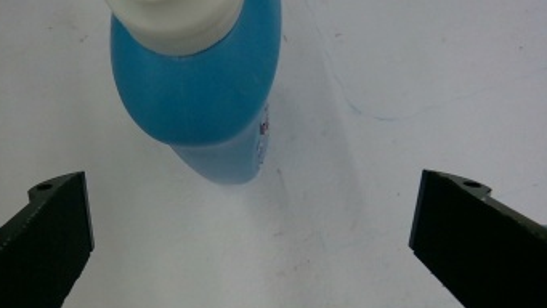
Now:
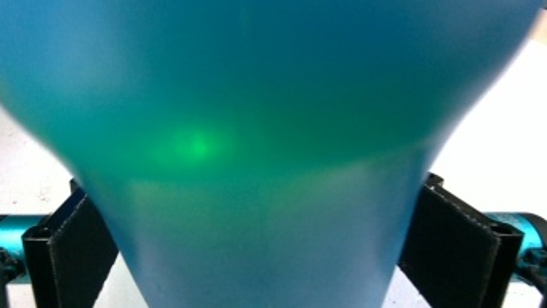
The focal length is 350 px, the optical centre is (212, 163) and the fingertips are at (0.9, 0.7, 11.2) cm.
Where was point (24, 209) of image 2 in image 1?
[60, 35]
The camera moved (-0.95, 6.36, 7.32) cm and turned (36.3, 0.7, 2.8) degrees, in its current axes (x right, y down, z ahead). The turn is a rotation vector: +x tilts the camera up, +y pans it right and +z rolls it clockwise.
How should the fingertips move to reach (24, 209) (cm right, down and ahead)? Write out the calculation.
In image 1: (60, 35)
Lens distortion: small
Without the rotation = (60, 35) rotated by (-36.3, -0.7, -2.8) degrees = (57, 272)
Parallax in y = 272 - 209 = 63 px
Pixels from centre = 272 - 163 = 109 px
Depth = (focal length * move down - pixels from centre * move ahead) / parallax = (350 * 6.36 - 109 * 7.32) / 63 = (2226 - 797.88) / 63 = 1428.12 / 63 = 22.7 cm
Right of the camera = (x - centre x) * depth / focal length = (24 - 212) * 22.7 / 350 = -12.2 cm
Down from the camera = (y - centre y) * depth / focal length = (209 - 163) * 22.7 / 350 = 3.0 cm
From the fingertips = (right, down, depth) - fingertips = (-12.2, 3.0, 22.7) - (0.9, 0.7, 11.2) = (-13.1, 2.3, 11.5) cm
Between the fingers? no
